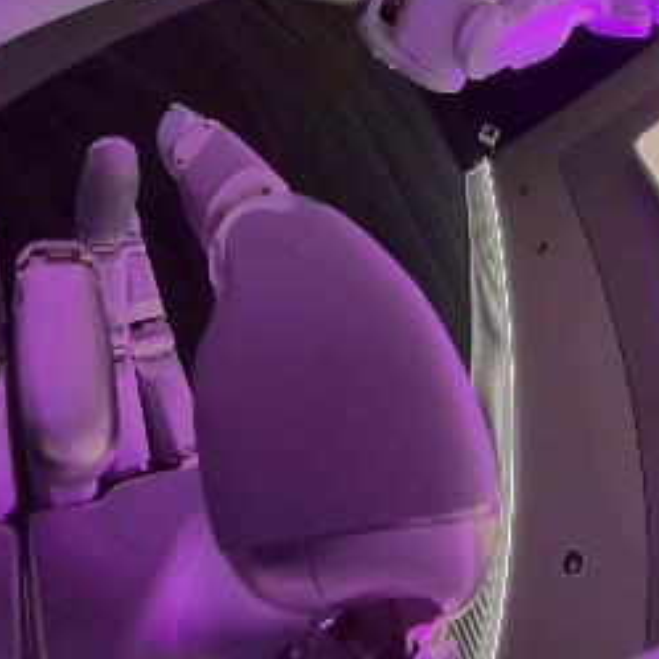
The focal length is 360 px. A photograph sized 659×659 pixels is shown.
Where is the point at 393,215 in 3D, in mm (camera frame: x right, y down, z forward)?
(279, -374, 1507)

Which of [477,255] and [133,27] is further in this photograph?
[477,255]

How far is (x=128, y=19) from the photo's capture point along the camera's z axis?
29.2 cm

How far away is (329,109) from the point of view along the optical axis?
1341 millimetres

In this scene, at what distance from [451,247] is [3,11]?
2.068 metres

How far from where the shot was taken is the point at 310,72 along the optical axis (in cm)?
132.0

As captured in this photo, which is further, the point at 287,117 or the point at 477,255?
the point at 477,255

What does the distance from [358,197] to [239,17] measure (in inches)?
27.30

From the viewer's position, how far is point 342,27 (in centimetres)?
175.9

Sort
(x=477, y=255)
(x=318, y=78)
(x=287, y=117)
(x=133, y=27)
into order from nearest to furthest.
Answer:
(x=133, y=27) → (x=287, y=117) → (x=318, y=78) → (x=477, y=255)

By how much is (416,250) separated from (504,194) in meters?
1.260

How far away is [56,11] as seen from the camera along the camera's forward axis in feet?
0.560

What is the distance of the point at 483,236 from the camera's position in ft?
7.433

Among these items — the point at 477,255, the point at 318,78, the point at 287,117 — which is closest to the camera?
the point at 287,117

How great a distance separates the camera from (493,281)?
78.80 inches

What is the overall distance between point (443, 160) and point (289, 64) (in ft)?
4.891

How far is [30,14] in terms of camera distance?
0.147 meters

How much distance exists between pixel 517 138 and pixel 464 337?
5.637 ft

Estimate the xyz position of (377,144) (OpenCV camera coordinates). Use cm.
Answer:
(24.8, -67.0, 159.2)

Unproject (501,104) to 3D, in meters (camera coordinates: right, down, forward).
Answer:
(1.451, -1.316, 2.538)

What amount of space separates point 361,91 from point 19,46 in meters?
1.711

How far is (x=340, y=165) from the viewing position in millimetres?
1282
